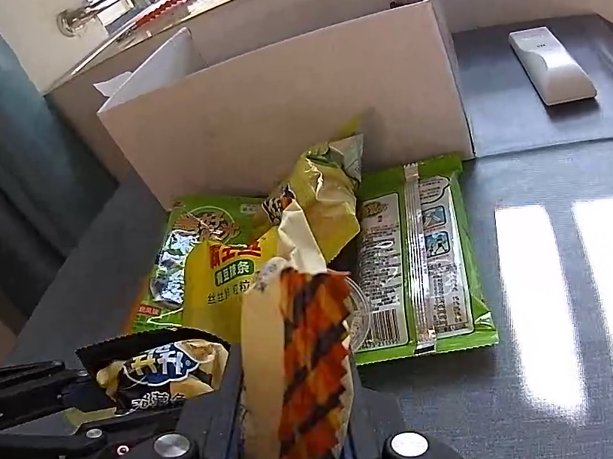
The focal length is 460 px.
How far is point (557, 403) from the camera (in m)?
0.168
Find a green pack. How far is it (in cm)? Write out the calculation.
Pixel: (416, 274)
Edge pixels: (358, 269), (471, 249)
Size in pixels = sqrt((471 - 358)**2 + (269 - 249)**2) = 115 px
Real size ~ 6.4 cm
Depth = focal length * real size / size in pixels = 460 * 6.4 / 115 = 25.6 cm
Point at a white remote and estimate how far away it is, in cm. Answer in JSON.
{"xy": [550, 67], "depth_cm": 30.1}
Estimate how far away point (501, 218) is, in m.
0.258
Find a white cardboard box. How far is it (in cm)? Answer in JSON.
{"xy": [220, 111], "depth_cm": 33.0}
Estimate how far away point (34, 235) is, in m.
0.802
